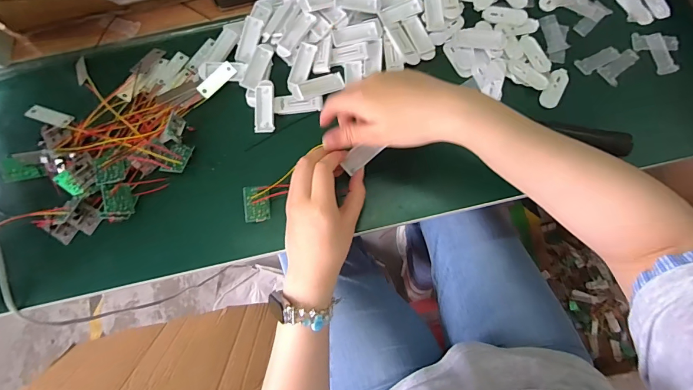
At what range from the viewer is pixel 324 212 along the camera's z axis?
12.64 inches

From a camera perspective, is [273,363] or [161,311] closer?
[273,363]

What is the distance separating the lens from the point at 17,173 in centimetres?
40.2

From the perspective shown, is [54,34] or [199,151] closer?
[199,151]

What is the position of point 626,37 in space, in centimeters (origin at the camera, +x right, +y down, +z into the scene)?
(32.2, -18.1, 40.9)

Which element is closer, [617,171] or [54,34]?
[617,171]

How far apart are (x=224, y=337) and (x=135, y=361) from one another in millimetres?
166

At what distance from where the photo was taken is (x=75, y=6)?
16.35 inches

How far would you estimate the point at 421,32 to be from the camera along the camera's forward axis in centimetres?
41.9

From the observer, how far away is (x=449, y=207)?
0.381m

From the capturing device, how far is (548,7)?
0.421 m

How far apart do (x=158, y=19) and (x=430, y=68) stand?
33.0cm

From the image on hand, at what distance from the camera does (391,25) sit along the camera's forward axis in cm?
41.7

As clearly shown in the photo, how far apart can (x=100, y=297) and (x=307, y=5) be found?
3.815ft

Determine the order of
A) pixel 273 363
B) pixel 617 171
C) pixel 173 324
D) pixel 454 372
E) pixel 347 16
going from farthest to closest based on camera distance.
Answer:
pixel 173 324, pixel 454 372, pixel 347 16, pixel 273 363, pixel 617 171

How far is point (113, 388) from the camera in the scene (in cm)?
65.1

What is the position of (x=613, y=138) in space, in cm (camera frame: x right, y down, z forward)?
(28.0, -5.9, 37.5)

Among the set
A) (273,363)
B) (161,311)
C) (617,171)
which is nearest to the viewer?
(617,171)

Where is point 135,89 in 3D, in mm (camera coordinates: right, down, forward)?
(-236, -119, 419)

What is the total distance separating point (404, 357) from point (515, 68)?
415 millimetres

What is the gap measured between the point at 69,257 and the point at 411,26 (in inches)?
17.77

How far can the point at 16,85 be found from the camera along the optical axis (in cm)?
43.8

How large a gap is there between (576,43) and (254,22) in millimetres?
368
